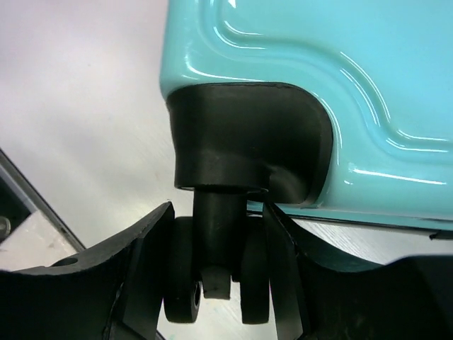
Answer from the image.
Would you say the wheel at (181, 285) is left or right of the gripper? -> left
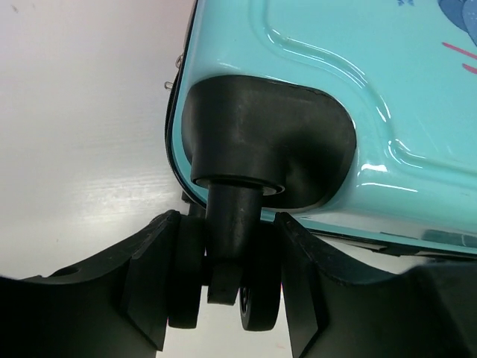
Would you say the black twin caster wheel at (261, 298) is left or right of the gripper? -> right
